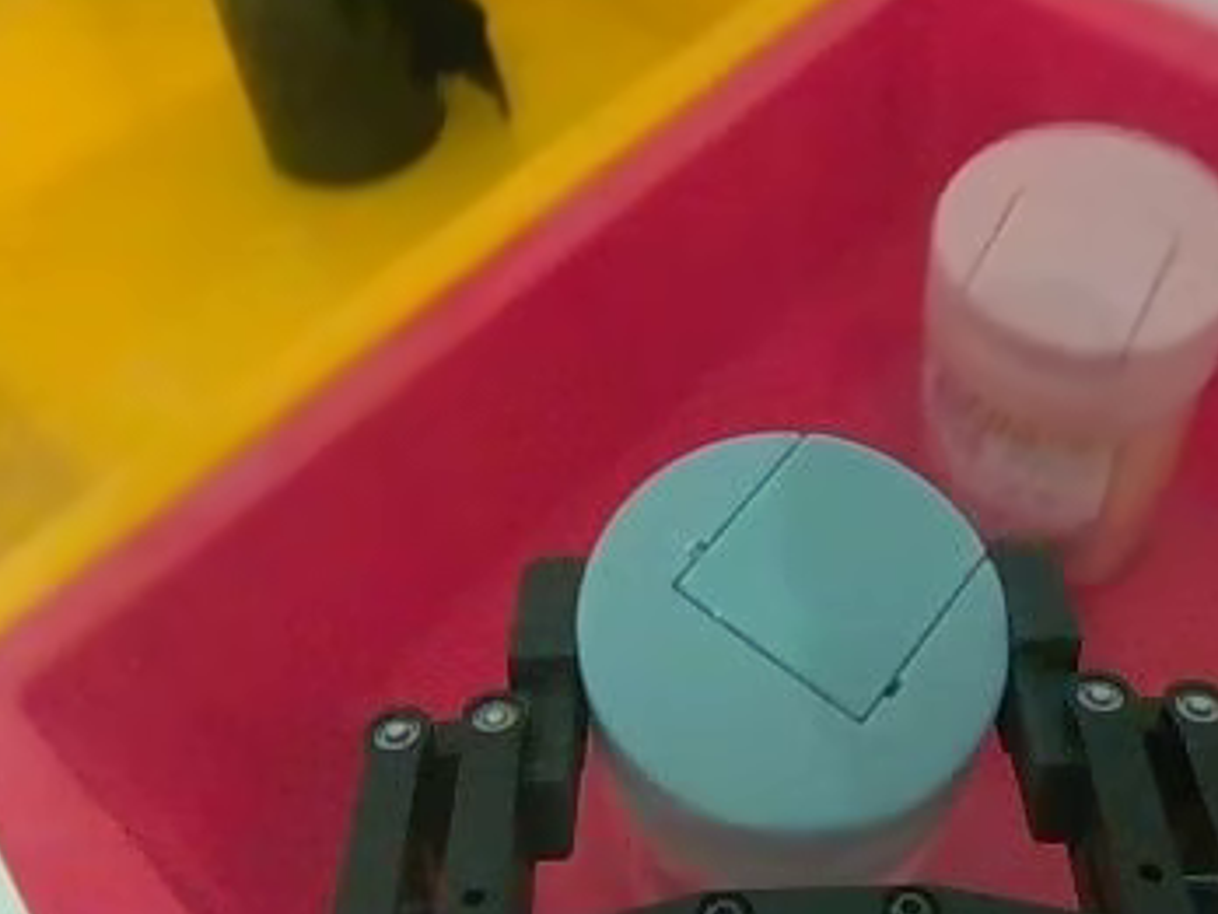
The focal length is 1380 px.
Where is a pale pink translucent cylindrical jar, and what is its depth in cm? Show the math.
Position in the image: (1086, 341)
Edges: (927, 276), (1200, 395)
Apparent size = √((1200 − 927)² + (395 − 276)²) = 298 px
Physical size ≈ 4.7 cm
Depth = focal length × physical size ÷ apparent size = 1380 × 4.7 ÷ 298 = 21.8 cm
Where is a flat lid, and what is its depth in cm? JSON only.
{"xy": [778, 642], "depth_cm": 14.6}
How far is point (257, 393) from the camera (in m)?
0.223
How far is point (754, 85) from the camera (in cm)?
26.7
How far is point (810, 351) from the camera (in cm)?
30.4
